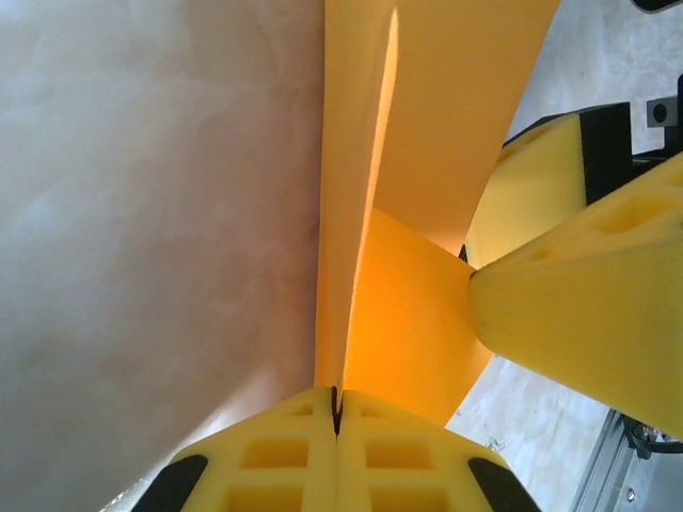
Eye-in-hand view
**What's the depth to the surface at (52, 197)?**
80mm

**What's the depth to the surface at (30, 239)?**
78mm

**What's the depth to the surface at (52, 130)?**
79mm

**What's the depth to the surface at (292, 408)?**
81mm

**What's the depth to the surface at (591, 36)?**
238mm

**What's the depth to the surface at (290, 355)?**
117mm

